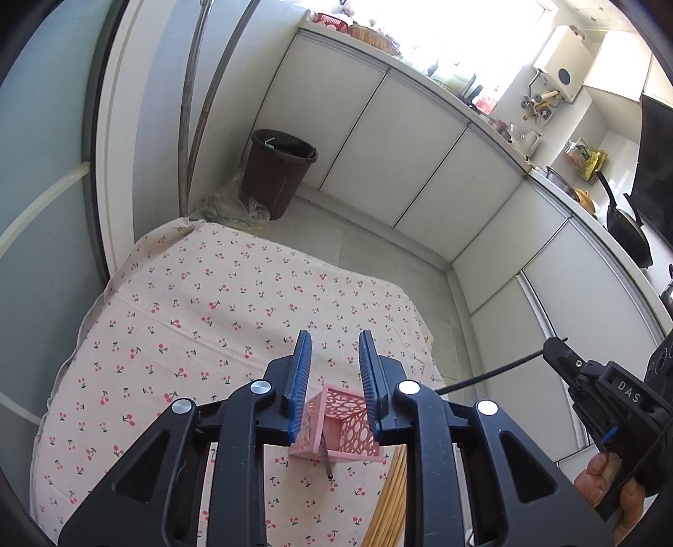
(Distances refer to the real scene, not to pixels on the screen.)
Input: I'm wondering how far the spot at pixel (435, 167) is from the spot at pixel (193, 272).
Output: 102.5 cm
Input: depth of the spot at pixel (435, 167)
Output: Close to 100.2 cm.
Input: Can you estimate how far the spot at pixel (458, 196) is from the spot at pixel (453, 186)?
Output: They're about 6.1 cm apart.
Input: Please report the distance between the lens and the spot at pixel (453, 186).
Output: Estimated at 104.5 cm.
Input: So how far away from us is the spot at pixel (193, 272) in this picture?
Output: Depth: 37.1 cm.
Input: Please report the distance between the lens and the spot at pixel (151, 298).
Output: Somewhere near 30.5 cm.
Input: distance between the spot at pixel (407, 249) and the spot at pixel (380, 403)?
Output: My estimate is 130.9 cm.
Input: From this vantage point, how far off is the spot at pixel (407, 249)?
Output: The depth is 132.0 cm.
